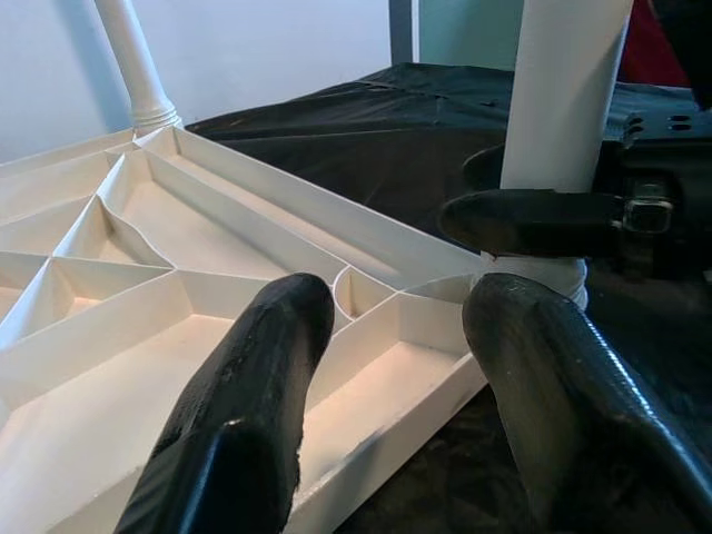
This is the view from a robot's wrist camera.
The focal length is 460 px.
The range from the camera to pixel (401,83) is 759 mm.
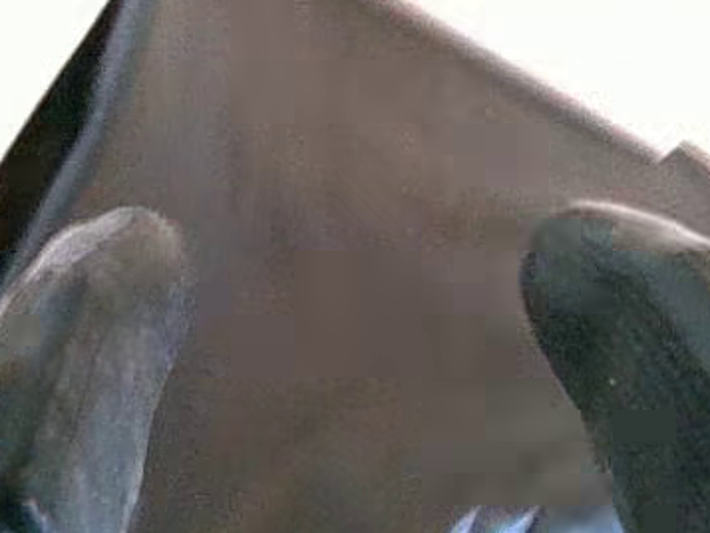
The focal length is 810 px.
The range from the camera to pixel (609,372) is 82 mm.
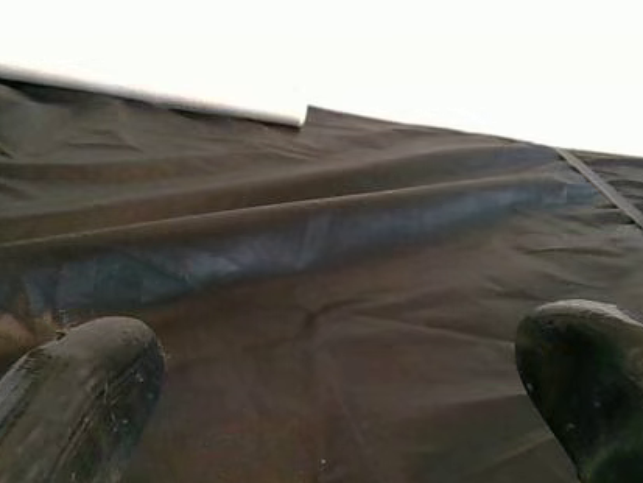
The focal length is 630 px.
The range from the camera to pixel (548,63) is 698 mm.
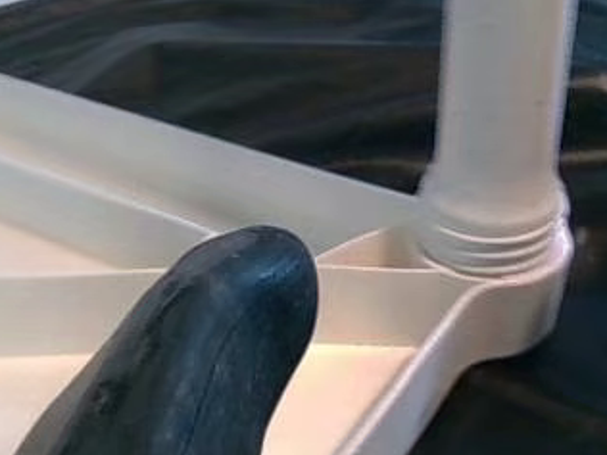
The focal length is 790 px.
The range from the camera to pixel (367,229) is 267 mm.
